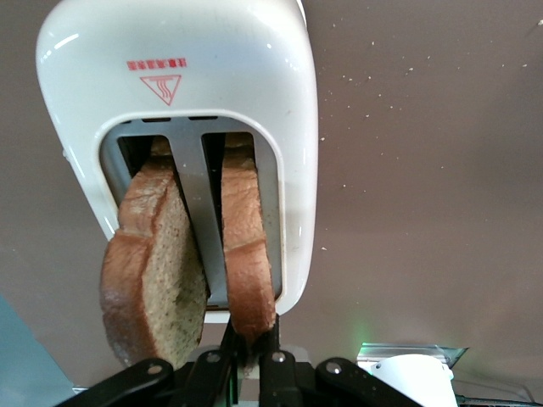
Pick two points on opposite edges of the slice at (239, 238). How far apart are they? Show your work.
Physical span ~ 1.7 cm
Opposite edges: (223, 240), (265, 235)
Span in the image = sqrt((265 - 223)**2 + (240 - 235)**2) = 42 px
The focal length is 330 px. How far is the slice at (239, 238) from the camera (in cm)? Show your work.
Distance from the camera = focal length * physical span / span in the image = 330 * 1.7 / 42 = 13.4 cm
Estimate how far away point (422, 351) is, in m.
0.596
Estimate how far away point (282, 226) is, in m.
0.186
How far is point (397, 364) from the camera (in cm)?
57.4
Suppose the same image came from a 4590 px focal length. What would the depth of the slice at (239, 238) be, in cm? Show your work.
Distance from the camera = focal length * physical span / span in the image = 4590 * 1.7 / 42 = 185.8 cm
